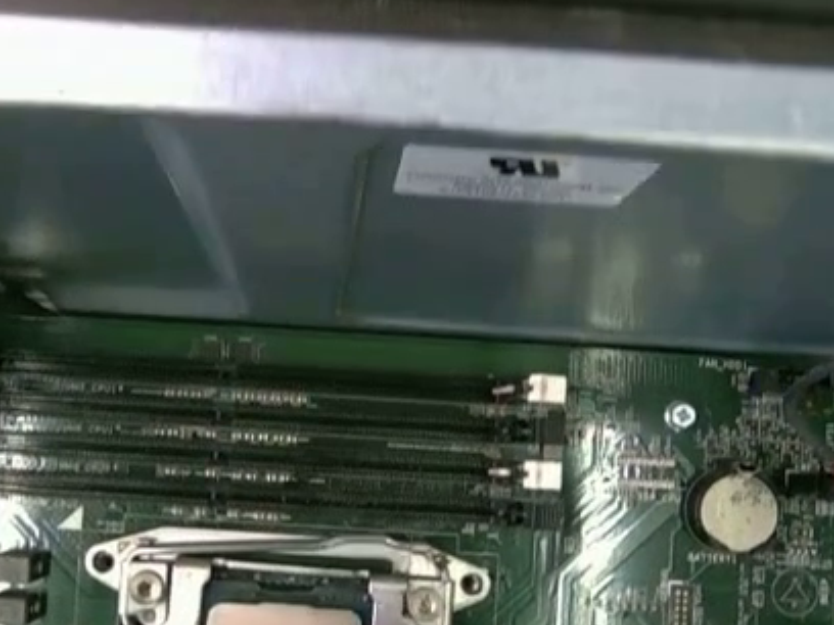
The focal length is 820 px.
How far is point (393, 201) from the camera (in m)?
0.113
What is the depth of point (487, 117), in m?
0.060
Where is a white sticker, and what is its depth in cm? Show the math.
Pixel: (434, 170)
Edge pixels: (400, 169), (643, 183)
Apparent size = sqrt((643 - 400)**2 + (183 - 169)**2) = 243 px
Actual size ~ 3.0 cm
Distance = focal length * actual size / apparent size = 820 * 3.0 / 243 = 10.1 cm
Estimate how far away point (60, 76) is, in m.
0.060
